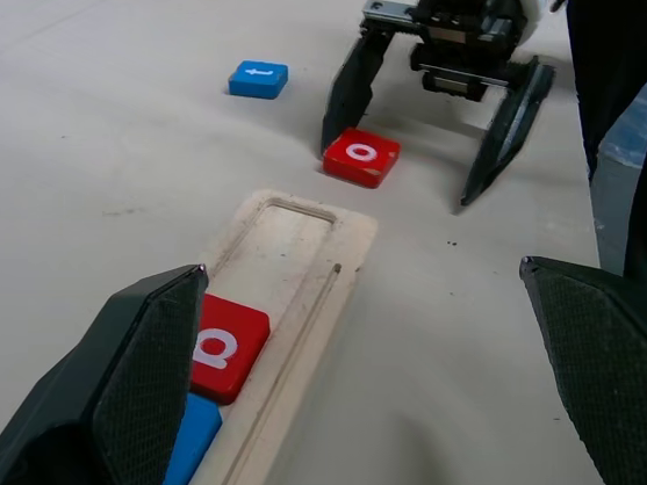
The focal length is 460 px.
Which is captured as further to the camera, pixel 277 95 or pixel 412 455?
pixel 277 95

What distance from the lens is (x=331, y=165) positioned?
0.740 feet

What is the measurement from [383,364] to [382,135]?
14.6cm

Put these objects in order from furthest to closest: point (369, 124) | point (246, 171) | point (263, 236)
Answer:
1. point (369, 124)
2. point (246, 171)
3. point (263, 236)

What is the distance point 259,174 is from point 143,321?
16.2 cm

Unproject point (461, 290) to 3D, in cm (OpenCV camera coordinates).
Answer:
(5.3, 1.9, 17.6)

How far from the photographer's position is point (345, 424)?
0.136 meters

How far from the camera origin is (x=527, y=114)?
8.33 inches

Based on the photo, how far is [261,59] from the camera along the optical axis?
0.323 metres

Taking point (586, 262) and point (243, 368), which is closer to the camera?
point (243, 368)

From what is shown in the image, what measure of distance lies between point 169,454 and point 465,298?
0.411ft

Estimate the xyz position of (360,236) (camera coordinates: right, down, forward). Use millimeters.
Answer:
(16, -3, 192)

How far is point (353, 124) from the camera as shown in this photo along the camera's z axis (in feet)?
0.824

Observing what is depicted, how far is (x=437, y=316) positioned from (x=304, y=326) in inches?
1.91

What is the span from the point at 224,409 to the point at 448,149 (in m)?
0.181

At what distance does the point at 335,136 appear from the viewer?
0.239 m

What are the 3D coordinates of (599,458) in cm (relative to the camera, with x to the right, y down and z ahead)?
(4.5, 3.6, 7.3)

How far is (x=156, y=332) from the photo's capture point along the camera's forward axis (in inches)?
2.93

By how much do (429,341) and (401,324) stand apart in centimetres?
1.2

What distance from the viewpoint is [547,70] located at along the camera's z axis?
0.217m

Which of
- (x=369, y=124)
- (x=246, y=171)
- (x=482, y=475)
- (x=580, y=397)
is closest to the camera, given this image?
(x=580, y=397)

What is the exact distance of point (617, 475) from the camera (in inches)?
2.72

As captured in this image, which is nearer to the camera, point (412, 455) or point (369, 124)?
point (412, 455)
